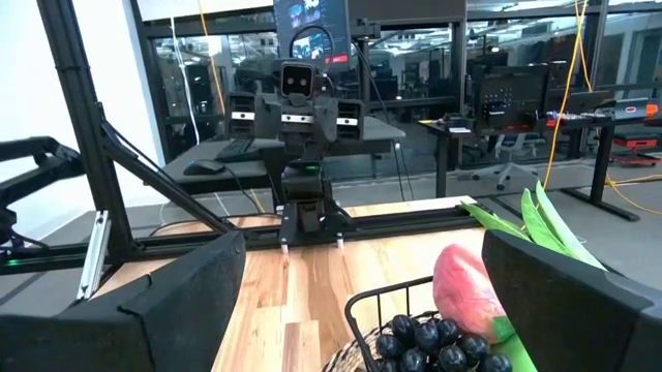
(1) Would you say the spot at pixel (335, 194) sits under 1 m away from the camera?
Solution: Nope
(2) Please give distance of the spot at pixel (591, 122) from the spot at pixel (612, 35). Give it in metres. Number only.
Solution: 2.04
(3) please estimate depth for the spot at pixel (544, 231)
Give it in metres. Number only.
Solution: 0.27
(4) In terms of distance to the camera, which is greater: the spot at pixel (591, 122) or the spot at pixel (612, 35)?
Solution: spot at pixel (612, 35)
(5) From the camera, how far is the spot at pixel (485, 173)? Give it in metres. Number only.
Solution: 3.44
